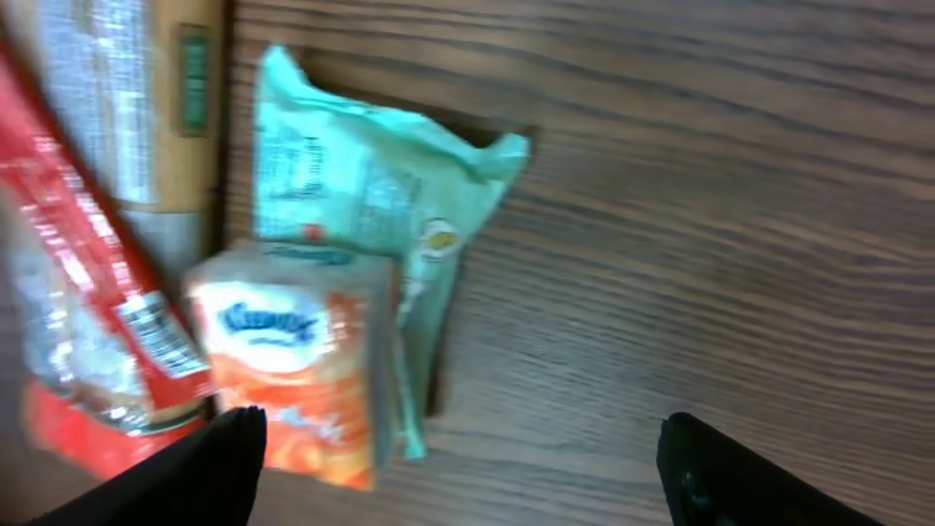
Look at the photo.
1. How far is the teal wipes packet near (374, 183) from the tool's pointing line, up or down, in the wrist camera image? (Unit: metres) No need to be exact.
0.04 up
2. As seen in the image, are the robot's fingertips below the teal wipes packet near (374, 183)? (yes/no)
yes
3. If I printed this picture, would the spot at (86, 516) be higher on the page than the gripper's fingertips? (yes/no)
no
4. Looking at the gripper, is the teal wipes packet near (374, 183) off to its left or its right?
left
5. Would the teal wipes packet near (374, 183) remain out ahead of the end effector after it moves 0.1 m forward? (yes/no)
no
